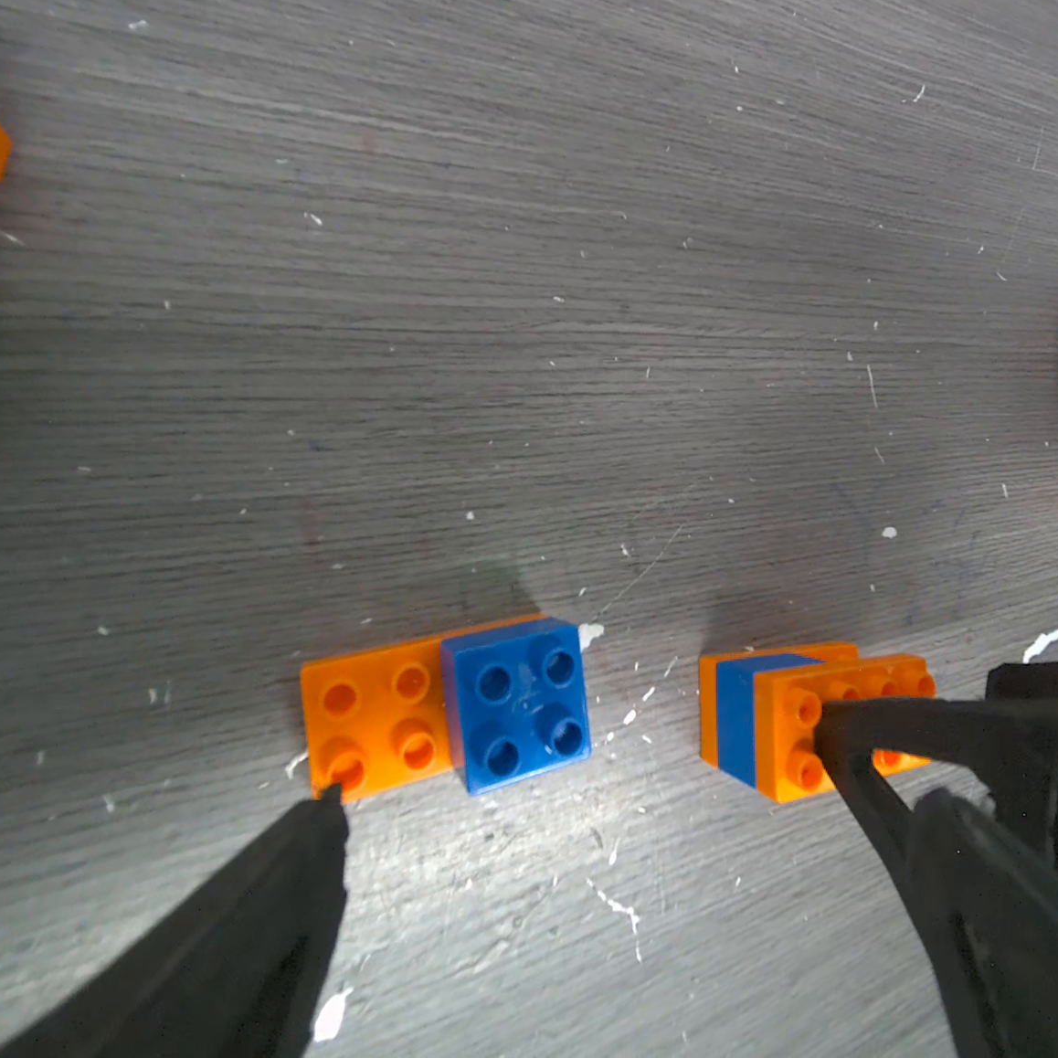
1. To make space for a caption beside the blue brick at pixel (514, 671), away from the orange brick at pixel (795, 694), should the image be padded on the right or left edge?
left
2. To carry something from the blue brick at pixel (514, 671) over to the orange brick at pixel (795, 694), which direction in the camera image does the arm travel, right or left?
right
